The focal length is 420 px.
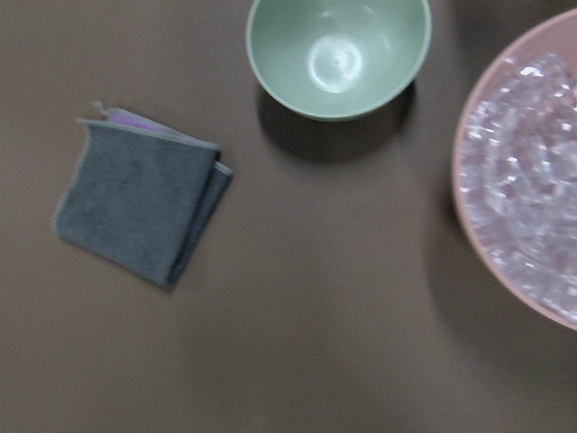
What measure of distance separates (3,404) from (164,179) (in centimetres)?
24.9

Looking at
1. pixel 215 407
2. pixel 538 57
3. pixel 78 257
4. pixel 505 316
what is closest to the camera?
pixel 538 57

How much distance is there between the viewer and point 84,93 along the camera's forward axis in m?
0.391

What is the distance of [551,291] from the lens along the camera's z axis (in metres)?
0.284

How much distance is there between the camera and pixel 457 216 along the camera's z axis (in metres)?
0.331

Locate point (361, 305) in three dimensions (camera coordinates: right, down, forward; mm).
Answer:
(57, 72, 335)

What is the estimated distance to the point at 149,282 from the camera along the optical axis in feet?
1.189

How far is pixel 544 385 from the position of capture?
1.018ft

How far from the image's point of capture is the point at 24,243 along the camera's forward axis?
38.4cm

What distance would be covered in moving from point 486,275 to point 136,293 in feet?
0.950

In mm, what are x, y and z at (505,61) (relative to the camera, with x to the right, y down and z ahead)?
(145, -103, 280)

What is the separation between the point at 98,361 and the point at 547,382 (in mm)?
362

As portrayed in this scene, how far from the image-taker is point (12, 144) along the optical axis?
15.63 inches

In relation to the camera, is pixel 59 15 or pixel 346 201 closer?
pixel 346 201

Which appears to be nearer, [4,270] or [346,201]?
[346,201]

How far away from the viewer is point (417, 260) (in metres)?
0.332

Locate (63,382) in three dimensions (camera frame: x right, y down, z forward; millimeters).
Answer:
(-198, 146, 364)

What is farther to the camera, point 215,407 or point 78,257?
point 78,257

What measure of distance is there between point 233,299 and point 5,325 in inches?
8.46

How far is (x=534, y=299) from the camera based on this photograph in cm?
28.2

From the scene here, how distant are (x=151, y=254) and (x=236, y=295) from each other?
0.082 meters

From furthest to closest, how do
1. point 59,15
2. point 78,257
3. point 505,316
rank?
point 59,15, point 78,257, point 505,316

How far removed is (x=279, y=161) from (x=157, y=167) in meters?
0.107
